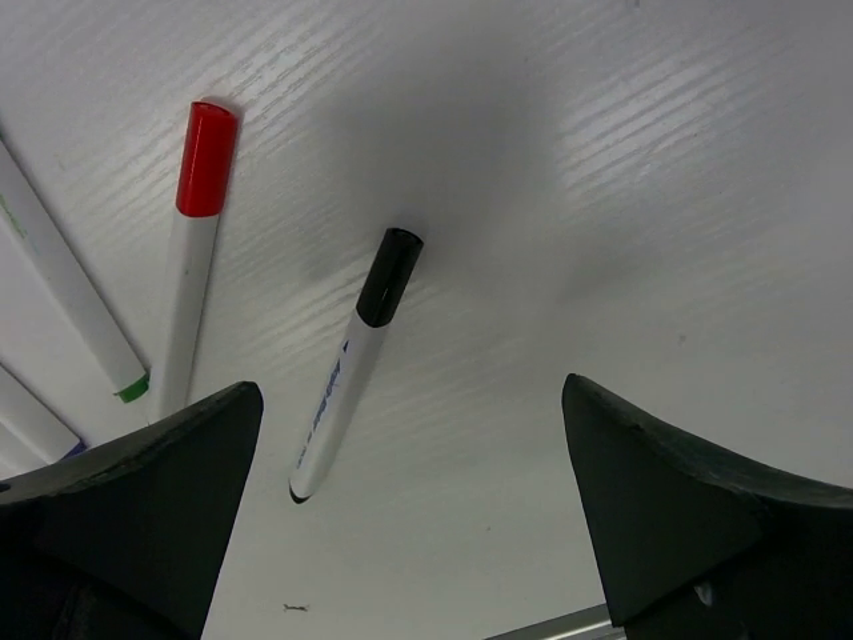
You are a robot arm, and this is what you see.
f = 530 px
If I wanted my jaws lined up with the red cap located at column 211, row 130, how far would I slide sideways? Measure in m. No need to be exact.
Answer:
With respect to the gripper tips, the lateral displacement of the red cap located at column 211, row 130 is 0.05 meters to the left.
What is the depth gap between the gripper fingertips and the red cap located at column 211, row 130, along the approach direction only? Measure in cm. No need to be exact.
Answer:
Depth-wise, along the approach, the red cap located at column 211, row 130 lies in front of the fingers by 5 centimeters.
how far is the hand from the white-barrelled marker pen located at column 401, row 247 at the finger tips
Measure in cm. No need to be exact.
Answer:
The gap between the jaw tips and the white-barrelled marker pen located at column 401, row 247 is about 4 centimeters.
